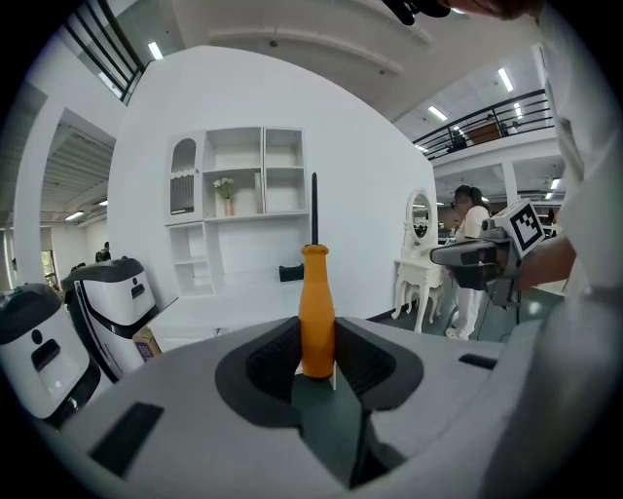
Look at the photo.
> Which is further into the scene, point x=432, y=175 or point x=314, y=268?
point x=432, y=175
> distance camera point x=353, y=154
Use feet.
4.1
> Is point x=325, y=291 located more distant from the camera compared to point x=371, y=316?
nope
> Does the camera see point x=386, y=215 from a shorter distance than point x=425, y=148?
yep
> Kindly provide the distance between point x=432, y=175 and point x=353, y=154. Use feet.
4.6
> From point x=425, y=148, how far is point x=386, y=215, in feet?
12.5
